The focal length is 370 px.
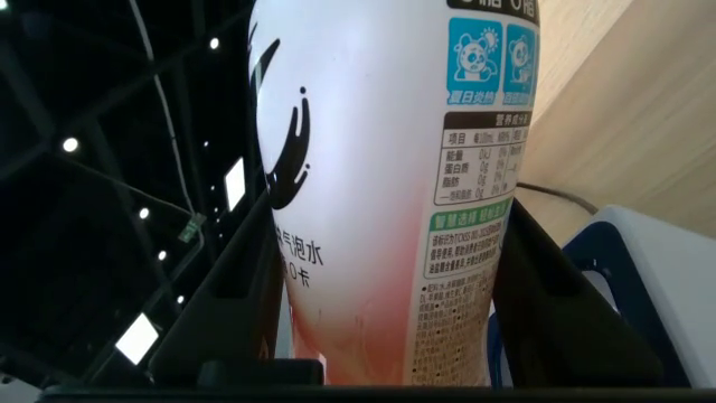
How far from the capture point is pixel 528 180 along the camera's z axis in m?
0.461

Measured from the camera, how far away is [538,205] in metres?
0.415
